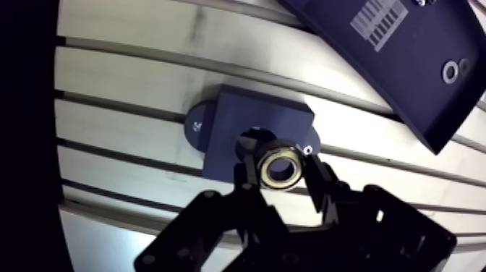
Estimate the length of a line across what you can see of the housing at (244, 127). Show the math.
Physical size ≈ 10.1 cm
Edges: (192, 146), (307, 105)
Apparent size = √((307 − 192)² + (146 − 105)²) = 122 px
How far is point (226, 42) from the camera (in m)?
0.205
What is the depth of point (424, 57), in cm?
20.2
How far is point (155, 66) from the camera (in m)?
0.211
